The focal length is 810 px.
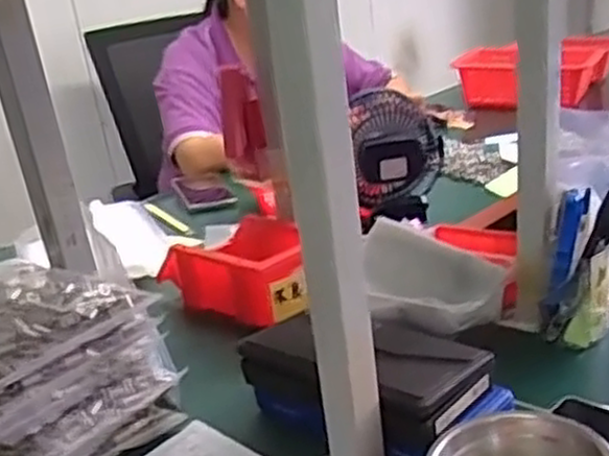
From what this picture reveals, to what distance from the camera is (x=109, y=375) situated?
2.222ft

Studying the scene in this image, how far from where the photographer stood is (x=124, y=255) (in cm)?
104.3

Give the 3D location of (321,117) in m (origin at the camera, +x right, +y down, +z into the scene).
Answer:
(0.011, -0.064, 0.497)

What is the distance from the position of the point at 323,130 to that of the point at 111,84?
53.70 inches

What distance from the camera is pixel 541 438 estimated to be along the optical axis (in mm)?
551

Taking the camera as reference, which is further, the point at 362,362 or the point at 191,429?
the point at 191,429

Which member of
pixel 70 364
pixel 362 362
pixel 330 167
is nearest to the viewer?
pixel 330 167

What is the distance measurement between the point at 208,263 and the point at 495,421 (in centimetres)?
42.6

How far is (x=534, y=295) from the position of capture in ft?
2.56

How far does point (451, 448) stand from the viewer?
1.786 ft

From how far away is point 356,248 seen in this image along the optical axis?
0.53 metres

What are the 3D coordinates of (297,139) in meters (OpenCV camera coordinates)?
(-0.003, -0.053, 0.514)

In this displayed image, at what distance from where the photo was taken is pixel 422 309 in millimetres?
717

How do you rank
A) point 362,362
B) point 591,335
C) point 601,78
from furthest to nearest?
point 601,78 > point 591,335 > point 362,362

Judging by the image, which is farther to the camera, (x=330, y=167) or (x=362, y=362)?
(x=362, y=362)

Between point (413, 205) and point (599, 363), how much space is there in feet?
1.04

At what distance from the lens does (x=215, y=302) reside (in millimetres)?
906

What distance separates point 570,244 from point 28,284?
46.7 cm

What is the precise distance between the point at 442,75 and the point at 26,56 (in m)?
2.02

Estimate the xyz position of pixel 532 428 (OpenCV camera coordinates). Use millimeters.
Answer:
(162, 142, 551)

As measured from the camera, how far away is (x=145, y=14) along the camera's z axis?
1.73 meters

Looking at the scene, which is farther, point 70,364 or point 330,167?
point 70,364

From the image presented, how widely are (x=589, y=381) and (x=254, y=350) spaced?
34.2 centimetres
